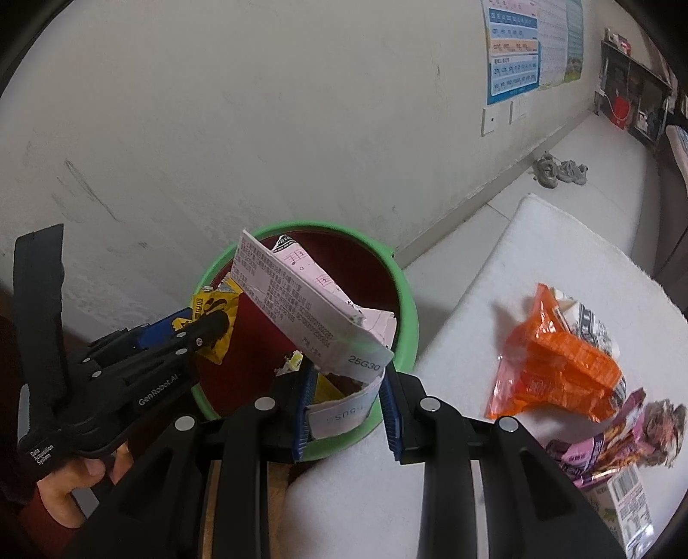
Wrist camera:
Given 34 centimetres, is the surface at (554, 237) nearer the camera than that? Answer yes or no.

yes

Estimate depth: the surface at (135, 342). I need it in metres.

0.148 metres

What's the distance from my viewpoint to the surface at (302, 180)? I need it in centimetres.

39.4 centimetres

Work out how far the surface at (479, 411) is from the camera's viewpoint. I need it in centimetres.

17.8 centimetres

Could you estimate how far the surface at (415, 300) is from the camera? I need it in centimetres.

71.5 centimetres

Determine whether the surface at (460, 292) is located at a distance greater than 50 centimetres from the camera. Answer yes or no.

yes

